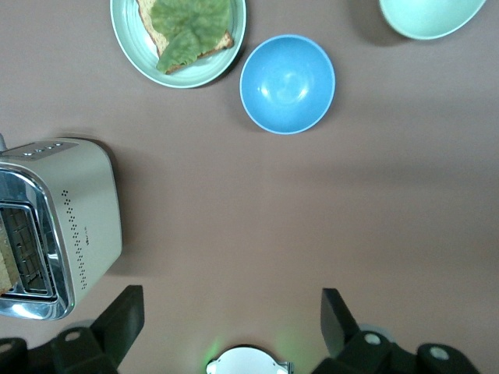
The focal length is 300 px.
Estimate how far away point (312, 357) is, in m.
0.677
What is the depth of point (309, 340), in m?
0.660
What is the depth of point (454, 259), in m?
0.561
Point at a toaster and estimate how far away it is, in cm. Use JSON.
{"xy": [61, 227], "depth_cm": 40.9}
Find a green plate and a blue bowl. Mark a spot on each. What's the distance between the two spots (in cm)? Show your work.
Green plate: pixel (137, 46), depth ≈ 46.4 cm
Blue bowl: pixel (288, 82), depth ≈ 46.5 cm
Difference across the image ≈ 24.1 cm
Depth difference = 46.5 - 46.4 = 0.1 cm
Total distance = √(difference across the image² + depth difference²) = √(24.1² + 0.1²) = 24.1 cm
